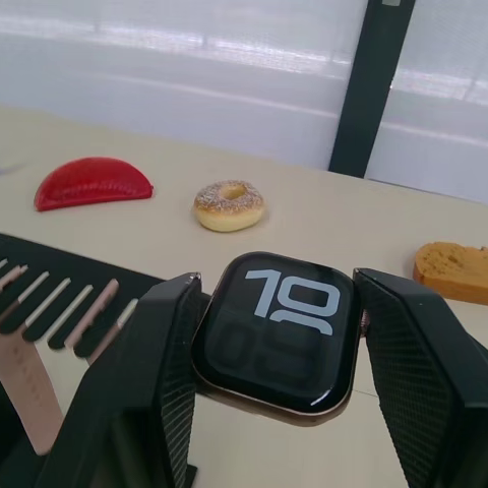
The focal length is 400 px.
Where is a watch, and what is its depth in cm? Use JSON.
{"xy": [278, 329], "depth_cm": 9.0}
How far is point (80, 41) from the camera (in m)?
0.79
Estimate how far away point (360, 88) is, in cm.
67.5
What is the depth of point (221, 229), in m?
0.46
